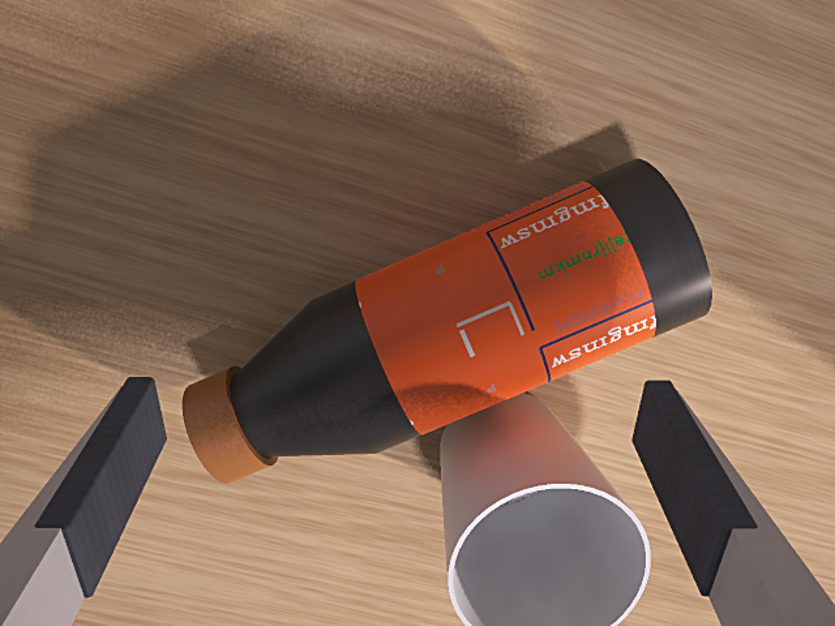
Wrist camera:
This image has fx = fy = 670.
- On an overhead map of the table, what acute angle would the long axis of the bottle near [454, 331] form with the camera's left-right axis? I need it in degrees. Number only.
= 23
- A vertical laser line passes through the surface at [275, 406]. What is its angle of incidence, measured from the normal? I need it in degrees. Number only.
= 29
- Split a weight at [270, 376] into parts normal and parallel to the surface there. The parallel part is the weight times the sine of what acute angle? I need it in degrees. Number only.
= 50
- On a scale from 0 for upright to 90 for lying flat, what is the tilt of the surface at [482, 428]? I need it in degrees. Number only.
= 5
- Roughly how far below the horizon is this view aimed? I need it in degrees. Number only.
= 71
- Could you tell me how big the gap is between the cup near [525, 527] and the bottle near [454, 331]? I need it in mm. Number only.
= 8
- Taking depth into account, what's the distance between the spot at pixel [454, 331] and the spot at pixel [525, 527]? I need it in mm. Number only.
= 87
